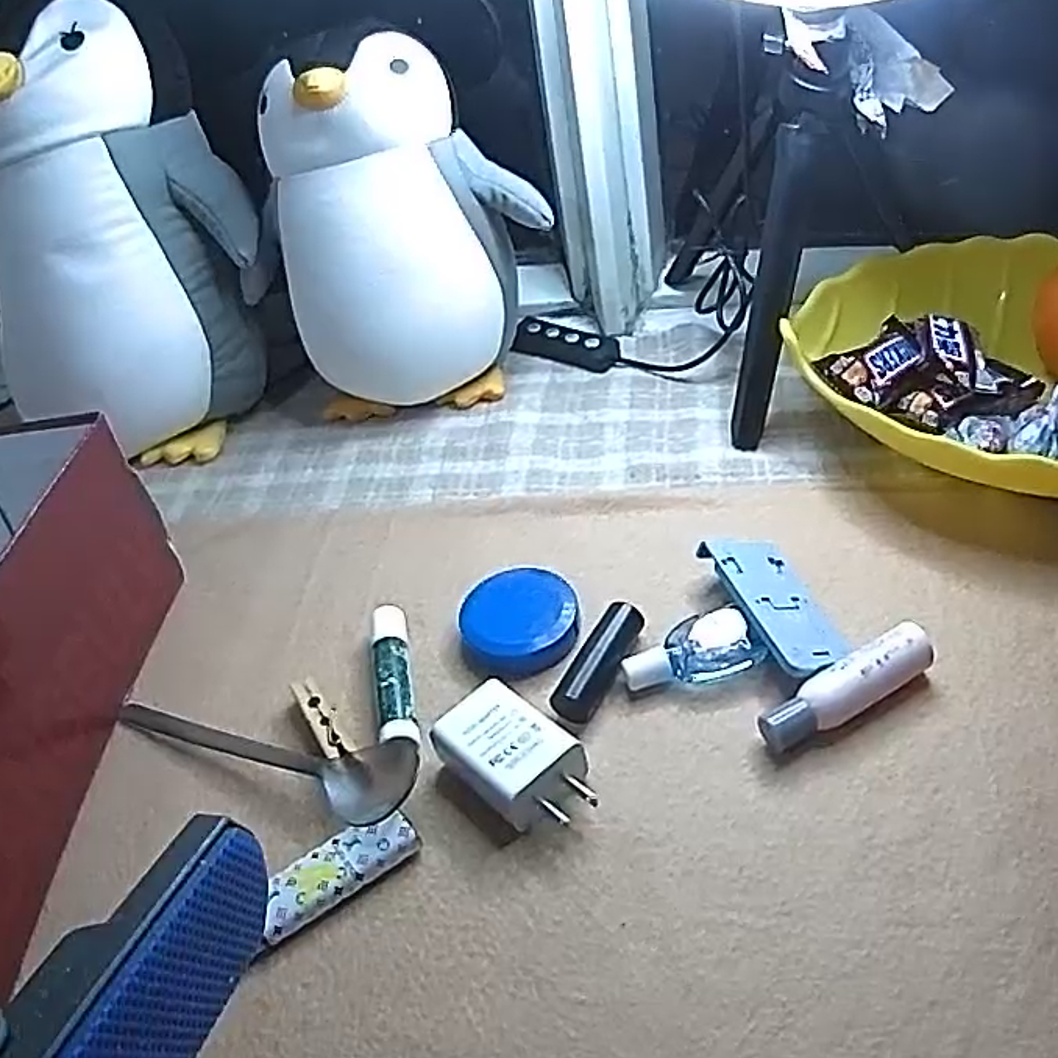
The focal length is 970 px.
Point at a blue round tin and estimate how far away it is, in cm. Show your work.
Location: (518, 620)
Edge pixels: (457, 624), (581, 624)
Apparent size = 581 − 457 = 124 px
Actual size ≈ 5.1 cm
Distance = focal length × actual size / apparent size = 970 × 5.1 / 124 = 39.9 cm
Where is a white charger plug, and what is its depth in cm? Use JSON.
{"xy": [507, 752], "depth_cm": 32.7}
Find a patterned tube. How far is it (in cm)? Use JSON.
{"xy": [339, 877], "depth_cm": 30.5}
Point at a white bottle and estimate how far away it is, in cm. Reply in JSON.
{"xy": [851, 685], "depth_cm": 34.4}
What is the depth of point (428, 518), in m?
0.454
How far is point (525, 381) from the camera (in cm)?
53.9
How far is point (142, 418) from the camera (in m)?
0.490
